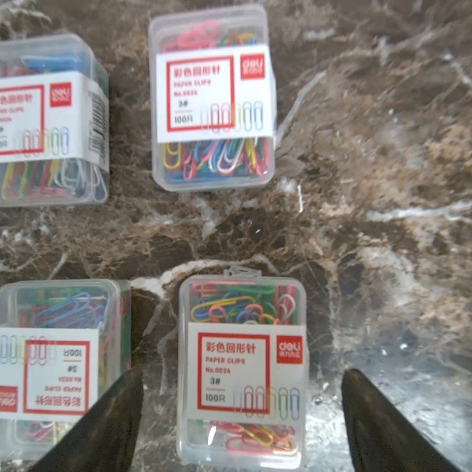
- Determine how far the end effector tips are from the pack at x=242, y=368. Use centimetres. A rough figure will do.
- The pack at x=242, y=368 is 1 centimetre away.
